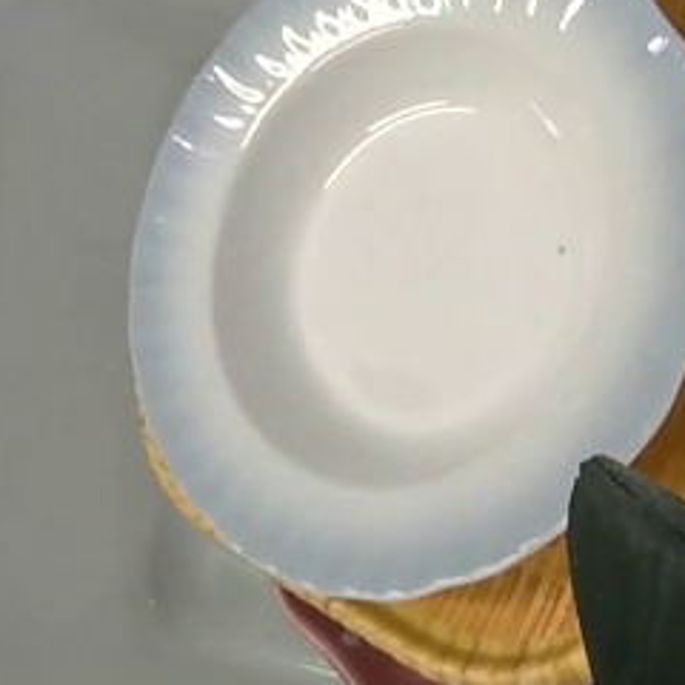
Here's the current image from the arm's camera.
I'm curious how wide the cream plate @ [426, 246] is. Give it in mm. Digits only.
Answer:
178
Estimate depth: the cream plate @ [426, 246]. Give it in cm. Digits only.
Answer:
31.2
